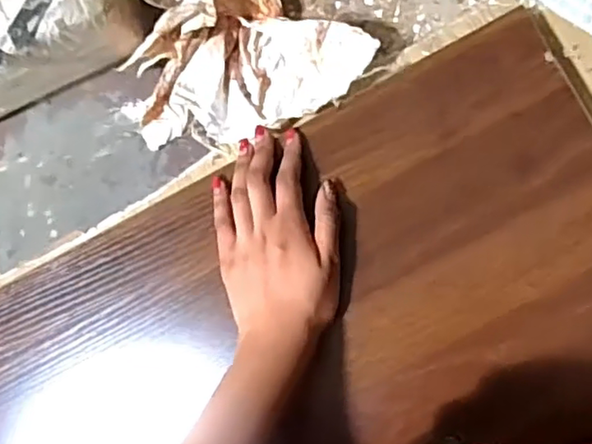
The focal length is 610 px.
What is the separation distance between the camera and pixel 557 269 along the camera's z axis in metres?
0.451

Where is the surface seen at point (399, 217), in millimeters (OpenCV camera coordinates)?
(88, -3, 495)

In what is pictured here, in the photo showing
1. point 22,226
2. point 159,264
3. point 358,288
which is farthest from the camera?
point 22,226

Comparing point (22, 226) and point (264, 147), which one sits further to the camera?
point (22, 226)

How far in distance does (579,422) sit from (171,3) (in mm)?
462

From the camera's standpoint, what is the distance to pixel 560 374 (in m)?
0.442

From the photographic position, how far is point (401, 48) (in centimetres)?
53.7

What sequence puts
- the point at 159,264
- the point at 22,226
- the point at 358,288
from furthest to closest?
the point at 22,226, the point at 159,264, the point at 358,288

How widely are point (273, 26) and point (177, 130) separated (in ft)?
0.419

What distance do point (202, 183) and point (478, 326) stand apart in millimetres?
261

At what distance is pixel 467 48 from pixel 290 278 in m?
0.240

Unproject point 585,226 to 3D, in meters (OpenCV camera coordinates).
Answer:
(0.228, 0.004, 0.452)

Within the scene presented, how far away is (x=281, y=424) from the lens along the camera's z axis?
1.585 ft

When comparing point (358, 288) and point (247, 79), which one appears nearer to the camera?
point (358, 288)

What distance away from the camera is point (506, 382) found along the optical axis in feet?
1.483

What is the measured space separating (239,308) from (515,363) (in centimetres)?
22.0

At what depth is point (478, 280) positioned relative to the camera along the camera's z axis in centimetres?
46.9

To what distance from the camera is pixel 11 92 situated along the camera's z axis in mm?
572

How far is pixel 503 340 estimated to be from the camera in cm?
45.8

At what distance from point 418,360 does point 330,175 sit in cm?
16.6

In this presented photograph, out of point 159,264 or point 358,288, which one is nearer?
point 358,288

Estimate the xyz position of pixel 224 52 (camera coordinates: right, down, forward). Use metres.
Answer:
(-0.059, -0.149, 0.553)

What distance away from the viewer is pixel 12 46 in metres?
0.507
